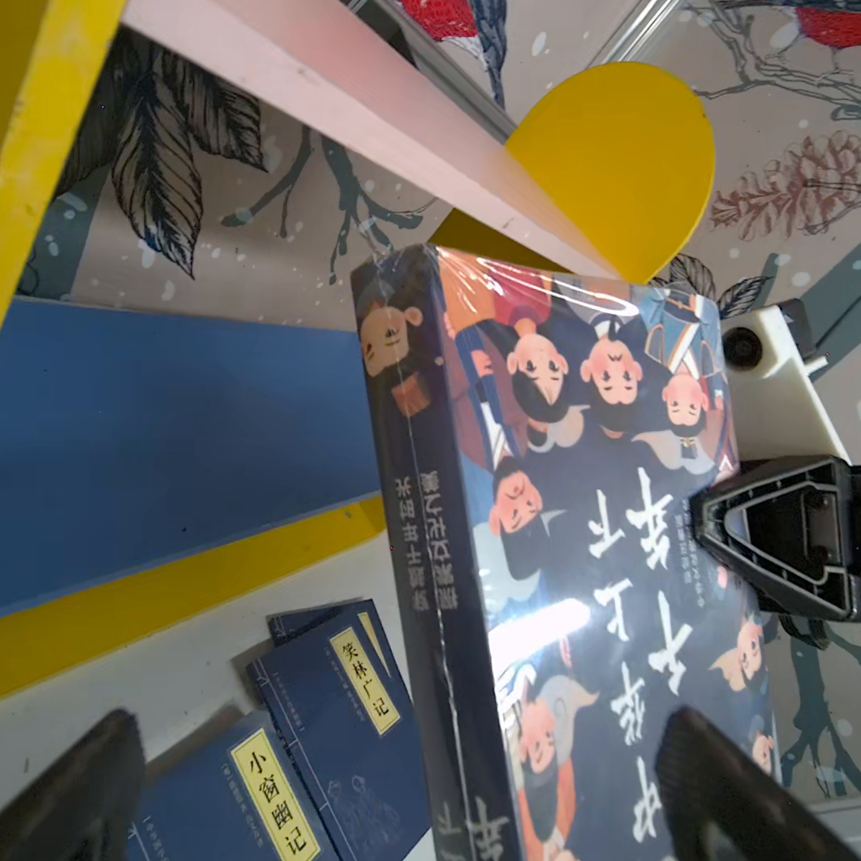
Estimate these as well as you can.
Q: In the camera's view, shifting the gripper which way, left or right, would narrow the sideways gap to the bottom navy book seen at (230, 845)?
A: Left
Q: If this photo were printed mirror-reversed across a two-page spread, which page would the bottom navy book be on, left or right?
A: Right
